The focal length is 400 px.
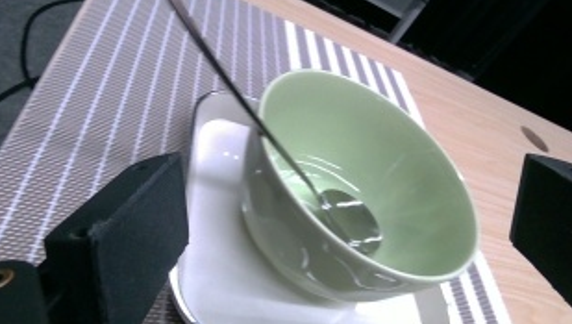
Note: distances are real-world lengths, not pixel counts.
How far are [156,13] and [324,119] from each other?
16.3 cm

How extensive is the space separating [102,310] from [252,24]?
332mm

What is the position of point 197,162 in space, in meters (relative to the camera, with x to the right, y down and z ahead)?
(-0.048, 0.000, 0.224)

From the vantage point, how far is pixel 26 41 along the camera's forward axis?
1145mm

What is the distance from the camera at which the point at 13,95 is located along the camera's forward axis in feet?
3.34

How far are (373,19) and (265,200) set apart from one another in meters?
2.56

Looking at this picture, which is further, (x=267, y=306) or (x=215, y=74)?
(x=215, y=74)

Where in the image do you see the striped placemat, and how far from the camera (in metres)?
(110, 80), 0.238 metres

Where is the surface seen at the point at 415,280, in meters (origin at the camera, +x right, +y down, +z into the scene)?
(0.048, 0.044, 0.147)

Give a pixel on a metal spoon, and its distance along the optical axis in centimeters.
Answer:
[350, 223], 22.1 centimeters

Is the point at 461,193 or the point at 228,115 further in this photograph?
the point at 228,115

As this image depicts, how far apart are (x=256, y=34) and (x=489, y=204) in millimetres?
261

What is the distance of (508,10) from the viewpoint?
2.34 meters

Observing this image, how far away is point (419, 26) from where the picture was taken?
97.00 inches

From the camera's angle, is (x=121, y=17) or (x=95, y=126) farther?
(x=121, y=17)

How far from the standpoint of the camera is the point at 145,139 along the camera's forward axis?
0.22 m

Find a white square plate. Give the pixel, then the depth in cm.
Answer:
(228, 295), 18.4 cm

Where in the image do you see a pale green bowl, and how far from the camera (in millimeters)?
(385, 174), 242 millimeters

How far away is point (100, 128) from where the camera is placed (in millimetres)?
212

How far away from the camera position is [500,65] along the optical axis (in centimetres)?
155.9

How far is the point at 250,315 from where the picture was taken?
0.599ft
